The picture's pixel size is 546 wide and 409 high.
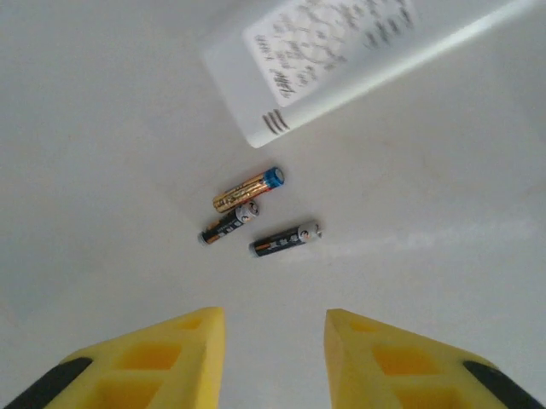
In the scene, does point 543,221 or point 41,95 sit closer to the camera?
point 543,221

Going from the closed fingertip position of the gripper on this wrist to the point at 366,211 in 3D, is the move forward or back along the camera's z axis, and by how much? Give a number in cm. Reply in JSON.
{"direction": "forward", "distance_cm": 7.5}

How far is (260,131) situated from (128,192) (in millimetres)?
108

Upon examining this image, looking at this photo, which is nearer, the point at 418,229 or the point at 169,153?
the point at 418,229

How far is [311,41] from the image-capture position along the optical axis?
0.130 m

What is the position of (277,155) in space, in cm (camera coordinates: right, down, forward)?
(0.3, -2.5, 17.1)

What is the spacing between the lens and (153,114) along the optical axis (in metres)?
0.183

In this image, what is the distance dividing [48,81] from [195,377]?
0.206 meters

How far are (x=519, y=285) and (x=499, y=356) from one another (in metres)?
0.046

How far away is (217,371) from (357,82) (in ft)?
0.368

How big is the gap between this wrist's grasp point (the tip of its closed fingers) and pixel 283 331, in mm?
134

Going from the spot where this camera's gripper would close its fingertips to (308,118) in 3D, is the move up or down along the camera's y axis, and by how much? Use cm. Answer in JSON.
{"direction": "up", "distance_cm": 7.1}

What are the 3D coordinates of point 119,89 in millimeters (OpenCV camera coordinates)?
(-84, -63, 184)

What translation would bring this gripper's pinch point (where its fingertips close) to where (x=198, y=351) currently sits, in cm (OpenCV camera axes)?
(-1.6, -0.4, -2.8)

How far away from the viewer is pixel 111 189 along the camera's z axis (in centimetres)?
21.4

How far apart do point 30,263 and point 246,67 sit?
0.254 m

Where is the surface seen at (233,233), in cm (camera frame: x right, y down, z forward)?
(-2.3, 1.7, 19.9)

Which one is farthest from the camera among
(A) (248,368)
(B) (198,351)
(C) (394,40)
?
(A) (248,368)

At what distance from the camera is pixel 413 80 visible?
0.140m

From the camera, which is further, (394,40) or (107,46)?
(107,46)

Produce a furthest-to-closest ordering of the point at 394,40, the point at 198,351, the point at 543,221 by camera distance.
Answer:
the point at 543,221 > the point at 394,40 > the point at 198,351

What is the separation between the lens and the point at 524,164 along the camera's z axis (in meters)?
0.139

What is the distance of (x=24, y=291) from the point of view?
0.294 m

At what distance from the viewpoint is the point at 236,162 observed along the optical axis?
180 millimetres

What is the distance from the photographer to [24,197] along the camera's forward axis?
243 mm

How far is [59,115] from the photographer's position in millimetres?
203

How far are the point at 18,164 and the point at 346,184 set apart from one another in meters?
0.224
